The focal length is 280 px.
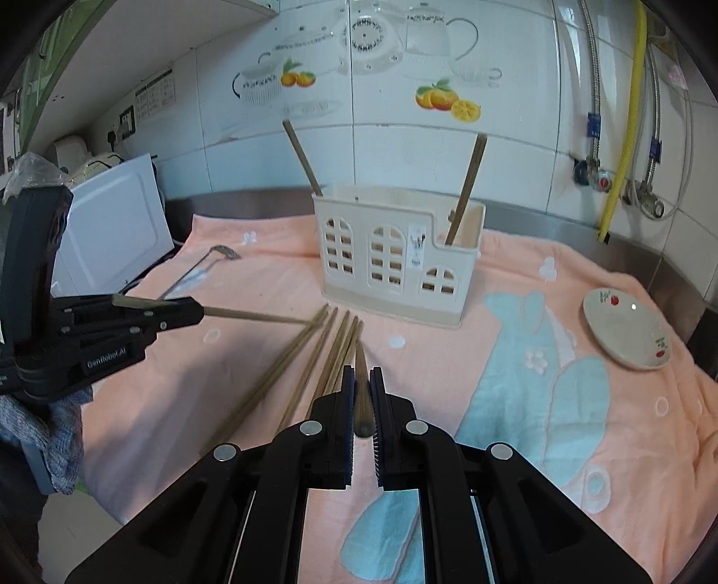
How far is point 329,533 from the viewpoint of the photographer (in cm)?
15.1

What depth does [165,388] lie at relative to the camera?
25.0cm

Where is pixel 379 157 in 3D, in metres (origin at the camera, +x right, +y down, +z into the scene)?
(0.034, -0.237, 0.395)

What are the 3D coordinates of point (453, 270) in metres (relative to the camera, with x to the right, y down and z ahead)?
(0.101, -0.038, 0.281)

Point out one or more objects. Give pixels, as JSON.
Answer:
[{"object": "darker chopstick", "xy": [362, 404]}]

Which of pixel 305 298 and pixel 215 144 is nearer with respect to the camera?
pixel 305 298

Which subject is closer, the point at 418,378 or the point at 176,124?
the point at 418,378

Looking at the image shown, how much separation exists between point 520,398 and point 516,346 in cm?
7.8

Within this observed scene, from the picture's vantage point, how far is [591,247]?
337 millimetres

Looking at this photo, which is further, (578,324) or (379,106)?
(379,106)

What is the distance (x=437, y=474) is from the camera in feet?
0.175

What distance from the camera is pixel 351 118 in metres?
0.365

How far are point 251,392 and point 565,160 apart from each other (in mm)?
540

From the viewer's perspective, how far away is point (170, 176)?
50.6 centimetres

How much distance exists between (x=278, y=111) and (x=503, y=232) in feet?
1.403

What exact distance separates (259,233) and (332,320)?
0.904 ft

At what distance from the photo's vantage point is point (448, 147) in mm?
356

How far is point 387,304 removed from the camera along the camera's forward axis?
33.8 cm
